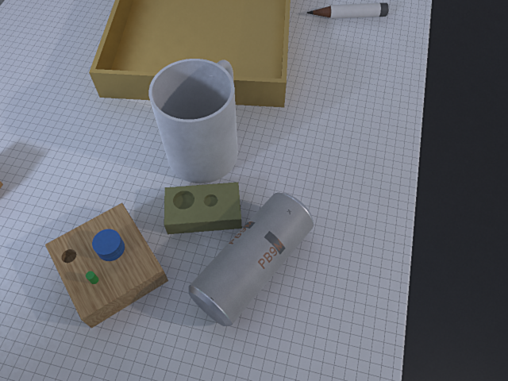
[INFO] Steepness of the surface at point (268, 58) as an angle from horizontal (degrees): 0
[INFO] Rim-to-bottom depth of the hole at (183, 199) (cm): 0.8
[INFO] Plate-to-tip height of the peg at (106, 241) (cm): 1.6
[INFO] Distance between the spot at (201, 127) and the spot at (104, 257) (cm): 15.2
